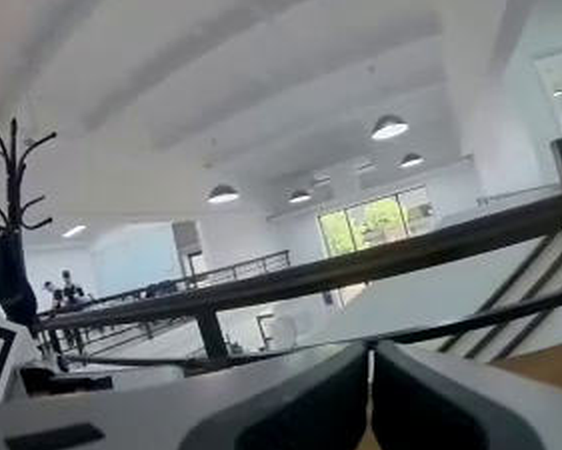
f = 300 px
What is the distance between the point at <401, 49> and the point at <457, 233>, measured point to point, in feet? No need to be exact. 14 feet.
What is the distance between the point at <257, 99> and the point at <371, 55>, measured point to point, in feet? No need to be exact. 6 feet.
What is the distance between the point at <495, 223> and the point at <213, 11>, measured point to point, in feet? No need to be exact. 12 feet.
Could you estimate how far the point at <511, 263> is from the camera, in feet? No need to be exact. 6 feet.
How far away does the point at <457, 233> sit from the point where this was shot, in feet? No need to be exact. 2 feet.
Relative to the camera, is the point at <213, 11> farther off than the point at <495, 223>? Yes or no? Yes.
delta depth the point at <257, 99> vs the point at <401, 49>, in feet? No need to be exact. 3 feet.
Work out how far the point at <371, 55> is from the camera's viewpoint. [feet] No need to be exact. 13 feet.
